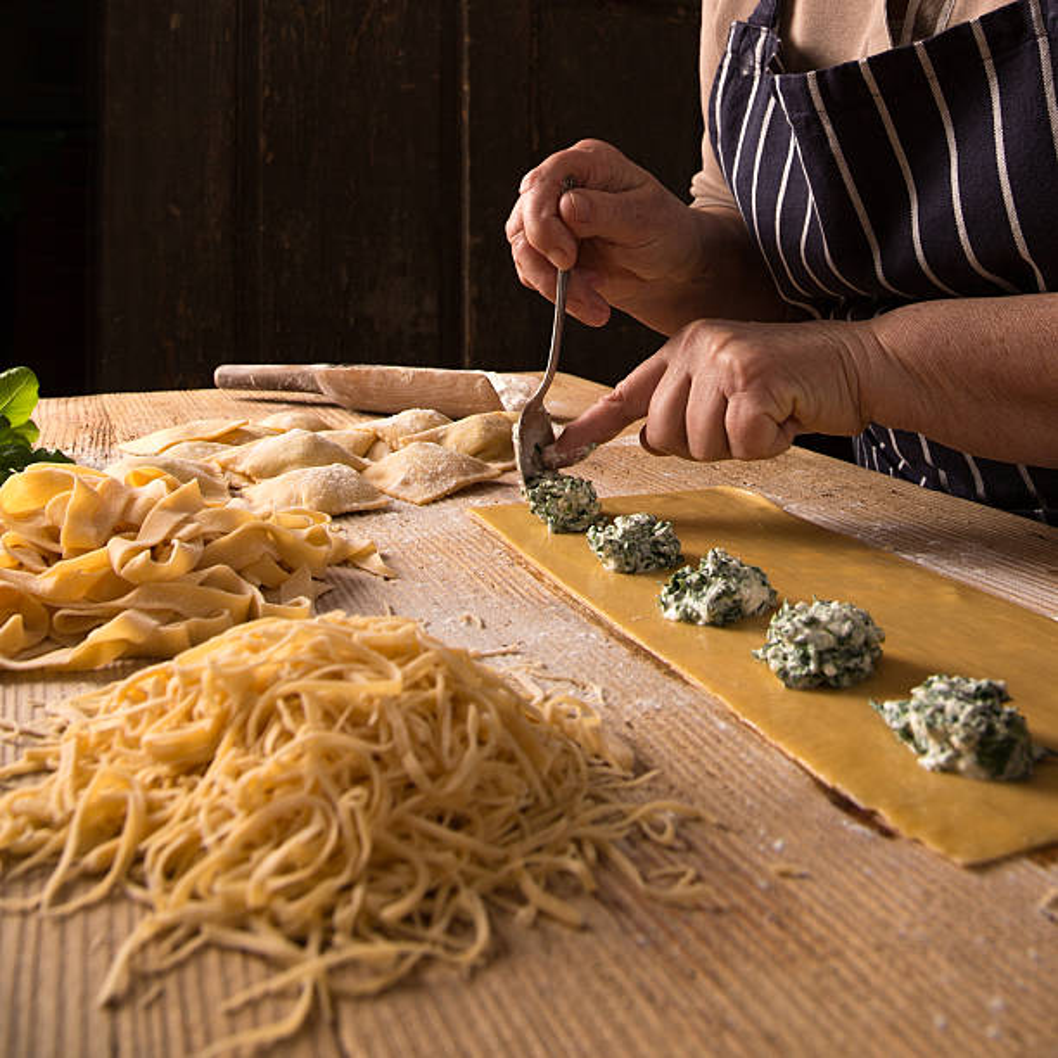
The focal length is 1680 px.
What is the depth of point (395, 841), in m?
0.651
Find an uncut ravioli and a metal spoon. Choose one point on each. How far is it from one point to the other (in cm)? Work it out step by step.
Uncut ravioli: pixel (284, 455), depth ≈ 106.6 cm
Metal spoon: pixel (535, 405), depth ≈ 100.8 cm
Offset across the image ≈ 16.1 cm
Depth offset = 106.6 - 100.8 = 5.8 cm
Straight-line distance = √(offset across the image² + depth offset²) = √(16.1² + 5.8²) = 17.1 cm
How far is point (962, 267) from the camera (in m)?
0.951
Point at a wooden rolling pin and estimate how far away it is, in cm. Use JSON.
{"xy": [369, 384], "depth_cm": 126.1}
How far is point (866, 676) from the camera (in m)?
0.777
